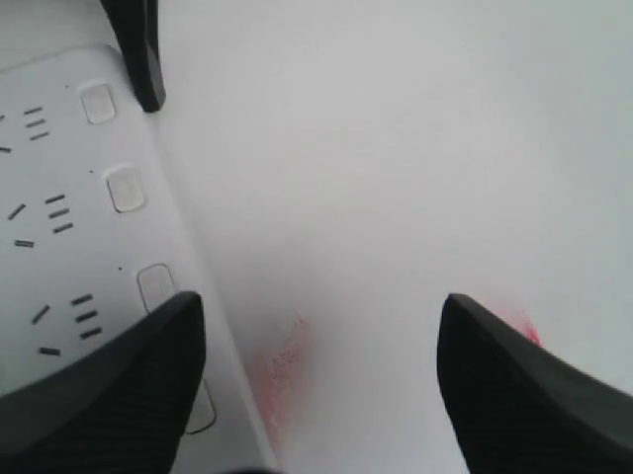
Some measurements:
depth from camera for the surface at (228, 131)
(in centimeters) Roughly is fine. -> 23 cm.
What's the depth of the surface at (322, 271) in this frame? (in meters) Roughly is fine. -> 0.20 m.
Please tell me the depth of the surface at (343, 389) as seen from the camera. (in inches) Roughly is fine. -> 7 in.
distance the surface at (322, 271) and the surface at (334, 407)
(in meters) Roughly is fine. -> 0.05 m.
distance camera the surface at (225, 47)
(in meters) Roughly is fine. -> 0.24 m.
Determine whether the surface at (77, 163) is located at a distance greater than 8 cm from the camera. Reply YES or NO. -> YES.
